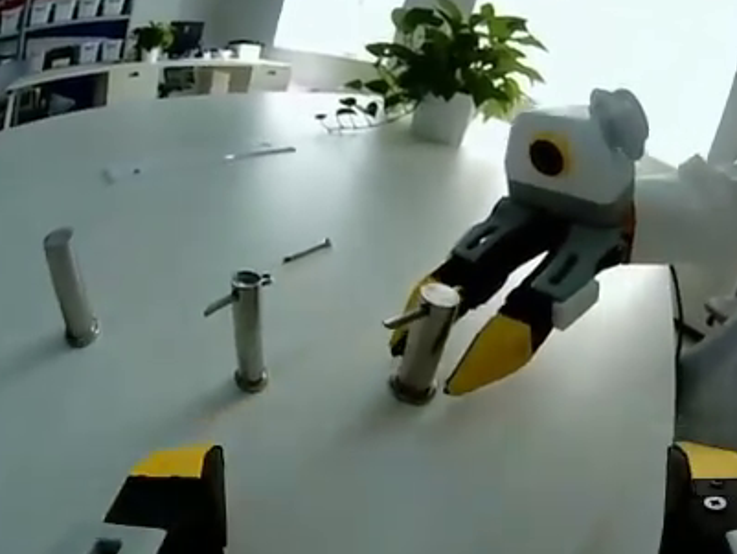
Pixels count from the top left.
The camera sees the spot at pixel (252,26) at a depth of 3.924 m.
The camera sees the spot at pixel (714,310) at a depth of 1.139 m.
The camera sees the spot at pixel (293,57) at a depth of 3.603 m.
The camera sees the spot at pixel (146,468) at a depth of 0.082 m.
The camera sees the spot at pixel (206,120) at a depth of 0.691 m.
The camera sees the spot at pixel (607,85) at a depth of 1.886 m.
